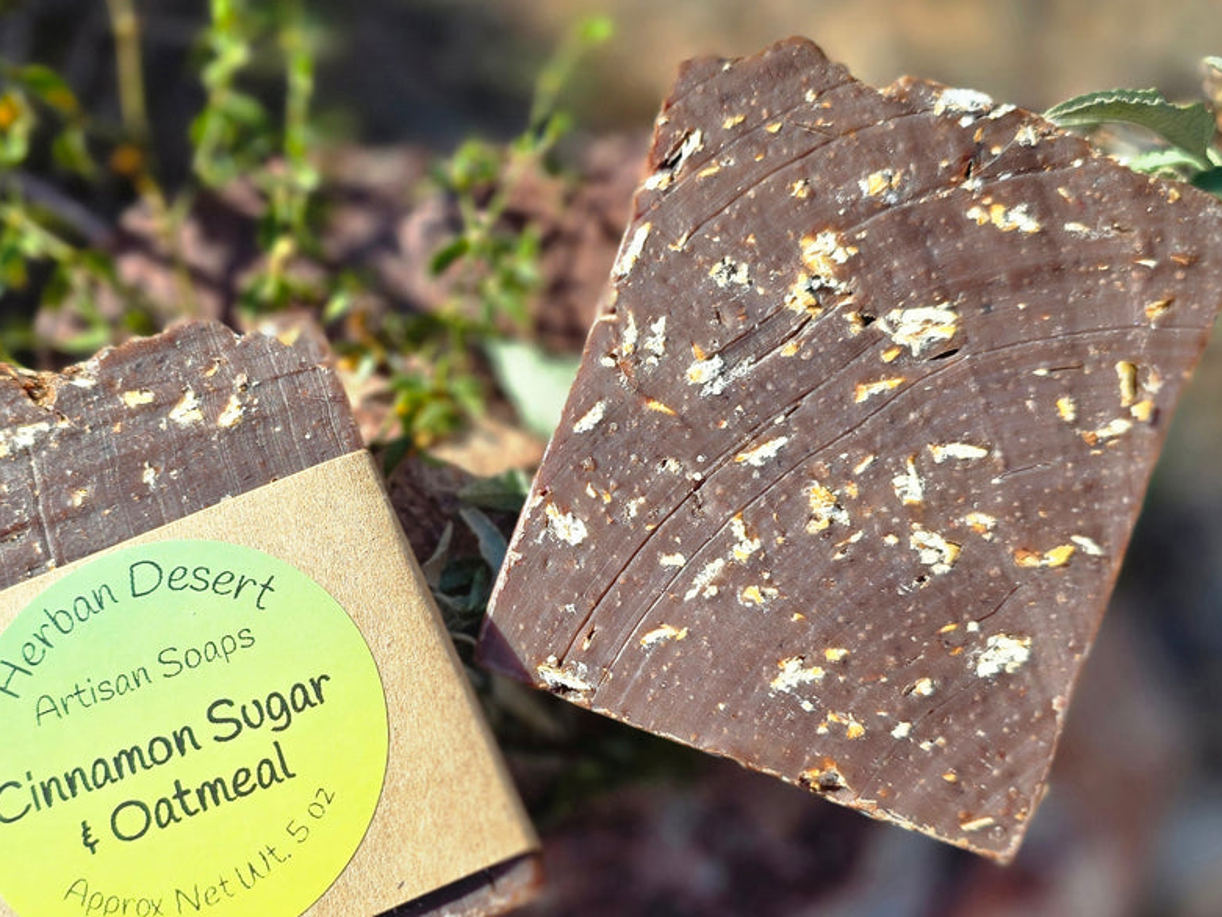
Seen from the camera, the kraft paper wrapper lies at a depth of 23.3 cm.
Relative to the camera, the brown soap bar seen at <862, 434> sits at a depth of 23.5 cm.
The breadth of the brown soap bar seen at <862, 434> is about 6.6 cm.
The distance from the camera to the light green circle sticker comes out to 23.4 cm.
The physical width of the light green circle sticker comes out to 5.1 cm.
